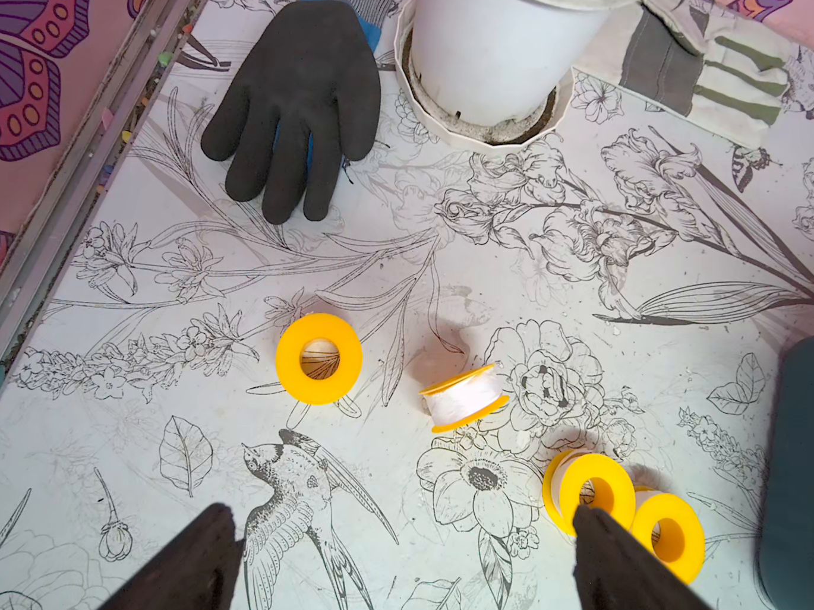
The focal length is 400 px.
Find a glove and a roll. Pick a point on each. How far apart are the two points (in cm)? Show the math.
Glove: at (298, 110), depth ~ 30.9 cm
Roll: at (666, 528), depth ~ 29.8 cm
Gap in the image plane ~ 40.7 cm
Depth gap = 30.9 - 29.8 = 1.1 cm
Straight-line distance = sqrt(gap in the image plane**2 + depth gap**2) = sqrt(40.7**2 + 1.1**2) = 40.7 cm
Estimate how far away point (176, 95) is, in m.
0.326
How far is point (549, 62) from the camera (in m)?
0.283
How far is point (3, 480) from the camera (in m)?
0.253
